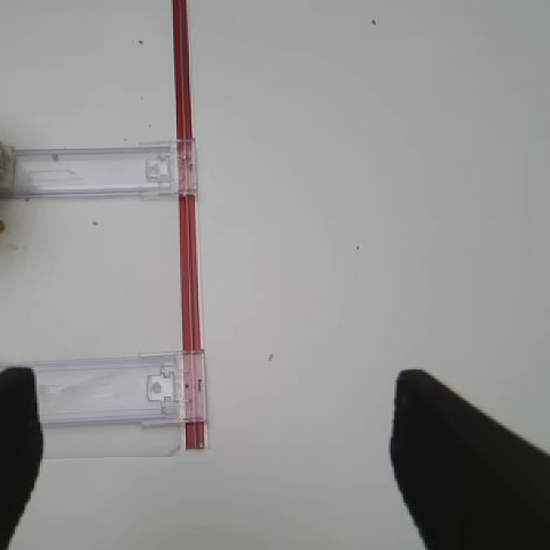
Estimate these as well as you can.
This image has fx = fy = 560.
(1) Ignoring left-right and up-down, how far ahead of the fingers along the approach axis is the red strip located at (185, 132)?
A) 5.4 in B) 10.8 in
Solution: B) 10.8 in
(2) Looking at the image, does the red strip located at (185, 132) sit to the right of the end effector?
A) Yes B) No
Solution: B) No
